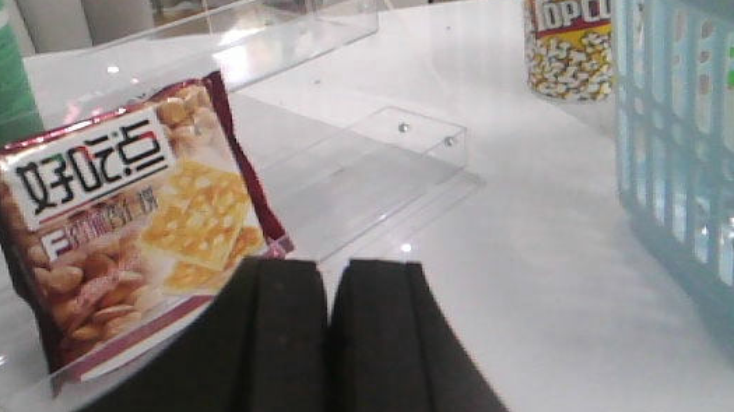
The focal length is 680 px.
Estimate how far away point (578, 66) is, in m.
0.581
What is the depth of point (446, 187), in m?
0.494
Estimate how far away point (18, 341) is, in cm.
39.1
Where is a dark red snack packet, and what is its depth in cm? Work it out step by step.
Location: (123, 226)
Opposite edges: (12, 280), (253, 167)
Apparent span = √((253 − 12)² + (280 − 167)²) = 266 px
Physical span ≈ 13.7 cm
Distance = focal length × physical span ÷ apparent span = 680 × 13.7 ÷ 266 = 35.0 cm
